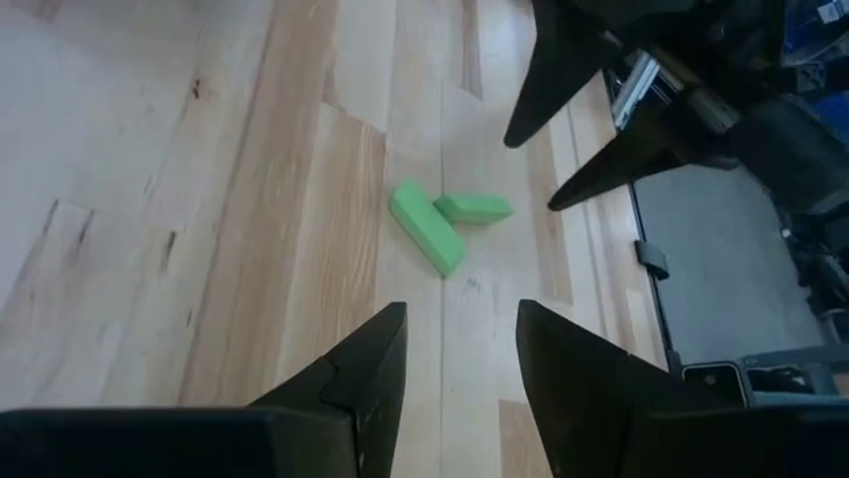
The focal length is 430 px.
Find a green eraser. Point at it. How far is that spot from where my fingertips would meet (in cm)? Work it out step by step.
Where the fingertips would meet: at (467, 318), depth: about 11.0 cm
Green eraser: at (434, 237), depth: about 24.7 cm
Ahead = object depth - fingertip depth = 24.7 - 11.0 = 13.7 cm
Right of the fingertips: about -0.6 cm
Down from the fingertips: about -2.3 cm
Distance = sqrt(ahead^2 + right^2 + down^2) = sqrt(13.7^2 + (-0.6)^2 + (-2.3)^2) = 13.9 cm
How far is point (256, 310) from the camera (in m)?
0.18
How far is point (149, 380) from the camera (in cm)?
14.8
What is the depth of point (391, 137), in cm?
26.6
